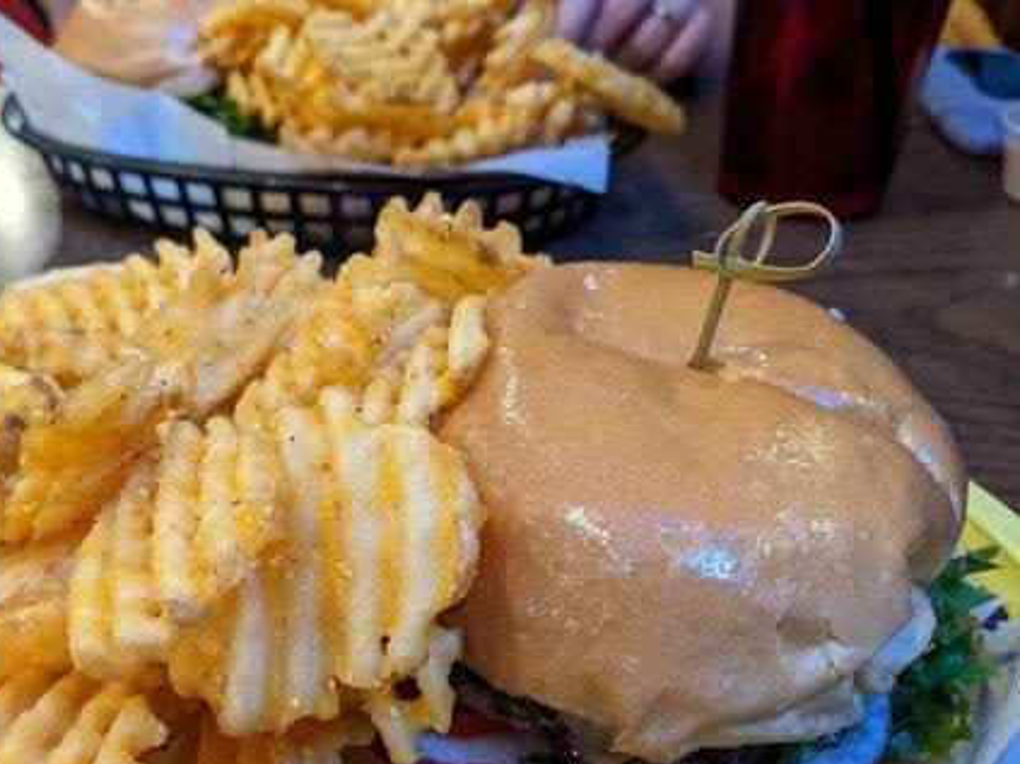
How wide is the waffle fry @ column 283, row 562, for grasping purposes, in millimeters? approximately 63 mm
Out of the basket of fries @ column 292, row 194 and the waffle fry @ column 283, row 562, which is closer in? the waffle fry
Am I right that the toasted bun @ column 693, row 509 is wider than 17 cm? no
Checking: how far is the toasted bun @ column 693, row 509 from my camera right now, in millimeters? approximately 410 mm
